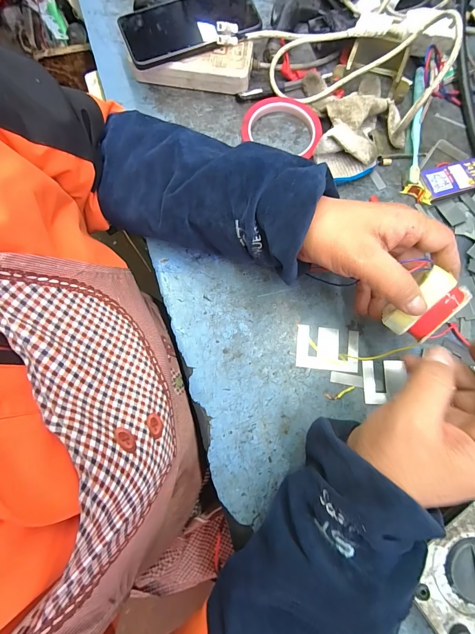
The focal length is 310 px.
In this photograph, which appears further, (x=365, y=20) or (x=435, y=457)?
(x=365, y=20)

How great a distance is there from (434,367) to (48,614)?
26.1 centimetres

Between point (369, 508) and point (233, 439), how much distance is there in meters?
0.152

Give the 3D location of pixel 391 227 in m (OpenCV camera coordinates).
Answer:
(0.118, -0.069, 0.228)

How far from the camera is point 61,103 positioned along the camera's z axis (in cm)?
24.5

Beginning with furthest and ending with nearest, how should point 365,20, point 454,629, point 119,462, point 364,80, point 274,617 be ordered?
1. point 364,80
2. point 365,20
3. point 454,629
4. point 274,617
5. point 119,462

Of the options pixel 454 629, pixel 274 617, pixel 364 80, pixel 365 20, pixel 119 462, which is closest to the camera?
pixel 119 462

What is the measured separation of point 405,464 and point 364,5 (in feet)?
1.825

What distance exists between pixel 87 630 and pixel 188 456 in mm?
154

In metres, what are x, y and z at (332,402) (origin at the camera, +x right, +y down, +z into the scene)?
(0.100, 0.087, 0.323)

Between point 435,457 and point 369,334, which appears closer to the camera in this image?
point 435,457

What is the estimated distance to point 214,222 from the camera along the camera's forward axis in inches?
10.30

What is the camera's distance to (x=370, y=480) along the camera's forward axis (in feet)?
0.640

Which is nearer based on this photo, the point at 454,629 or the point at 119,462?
the point at 119,462

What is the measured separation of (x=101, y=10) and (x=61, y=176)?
1.211ft

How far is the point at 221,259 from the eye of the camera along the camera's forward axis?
13.97 inches

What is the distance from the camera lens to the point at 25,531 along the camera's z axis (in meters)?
0.162

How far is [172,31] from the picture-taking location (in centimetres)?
36.5

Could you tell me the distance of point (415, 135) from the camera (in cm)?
36.0

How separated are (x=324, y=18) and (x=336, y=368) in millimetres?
459

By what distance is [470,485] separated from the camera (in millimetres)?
187

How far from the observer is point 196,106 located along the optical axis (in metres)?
0.395

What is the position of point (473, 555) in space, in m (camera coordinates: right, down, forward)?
(0.186, 0.186, 0.243)
